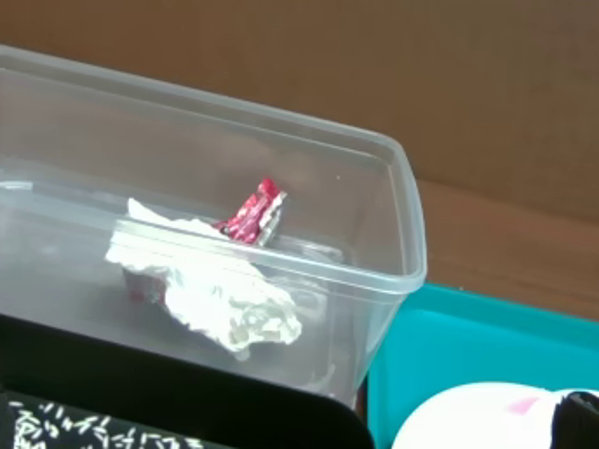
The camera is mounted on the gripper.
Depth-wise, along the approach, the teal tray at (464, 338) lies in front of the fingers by 0.245 metres.
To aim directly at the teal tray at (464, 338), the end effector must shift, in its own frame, down.
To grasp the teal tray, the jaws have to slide right.
